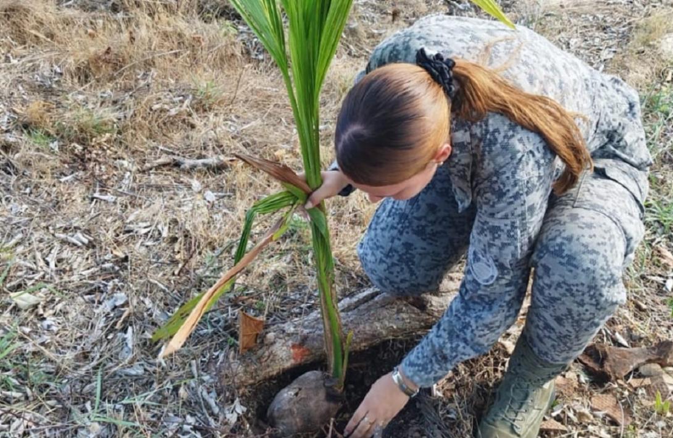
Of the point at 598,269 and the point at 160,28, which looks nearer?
the point at 598,269

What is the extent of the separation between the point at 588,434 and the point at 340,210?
941mm

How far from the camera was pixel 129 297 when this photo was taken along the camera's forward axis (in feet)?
5.52

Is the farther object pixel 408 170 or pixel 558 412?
pixel 558 412

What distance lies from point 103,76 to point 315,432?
1616 millimetres

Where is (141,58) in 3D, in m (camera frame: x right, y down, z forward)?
(-0.76, -0.63, 2.51)

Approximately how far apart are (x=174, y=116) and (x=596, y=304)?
157 centimetres

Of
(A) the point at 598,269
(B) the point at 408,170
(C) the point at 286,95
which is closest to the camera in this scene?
(B) the point at 408,170

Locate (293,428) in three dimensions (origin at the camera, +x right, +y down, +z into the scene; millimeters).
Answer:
(-98, 478, 1466)

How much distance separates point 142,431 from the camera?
143cm

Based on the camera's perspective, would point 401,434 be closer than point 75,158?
Yes

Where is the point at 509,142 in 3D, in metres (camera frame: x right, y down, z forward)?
(0.31, -0.14, 1.16)

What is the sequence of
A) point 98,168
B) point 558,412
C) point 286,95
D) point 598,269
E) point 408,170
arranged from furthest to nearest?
1. point 286,95
2. point 98,168
3. point 558,412
4. point 598,269
5. point 408,170

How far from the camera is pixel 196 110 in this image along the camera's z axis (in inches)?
92.7

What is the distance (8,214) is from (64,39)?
996 millimetres

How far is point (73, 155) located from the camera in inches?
83.0

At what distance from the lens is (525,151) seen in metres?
1.17

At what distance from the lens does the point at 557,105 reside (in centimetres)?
116

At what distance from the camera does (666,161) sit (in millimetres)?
2295

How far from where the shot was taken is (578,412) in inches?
64.2

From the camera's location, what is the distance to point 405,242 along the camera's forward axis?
5.34 feet

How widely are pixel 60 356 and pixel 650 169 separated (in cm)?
197

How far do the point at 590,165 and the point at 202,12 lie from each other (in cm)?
212
